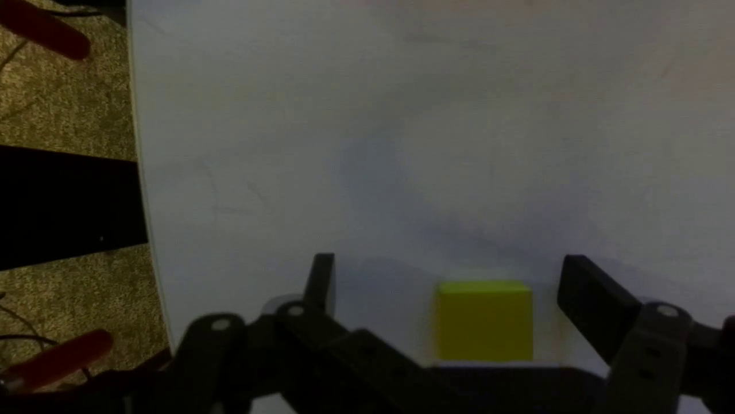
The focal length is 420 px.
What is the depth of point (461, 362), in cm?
16.2
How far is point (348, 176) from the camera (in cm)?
16.5
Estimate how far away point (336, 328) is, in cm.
10.5
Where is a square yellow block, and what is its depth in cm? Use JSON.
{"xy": [483, 326], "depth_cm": 15.9}
